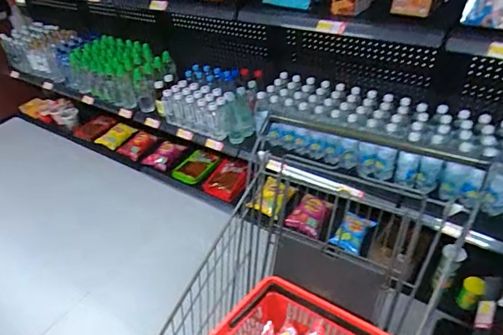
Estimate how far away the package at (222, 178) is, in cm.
179.7
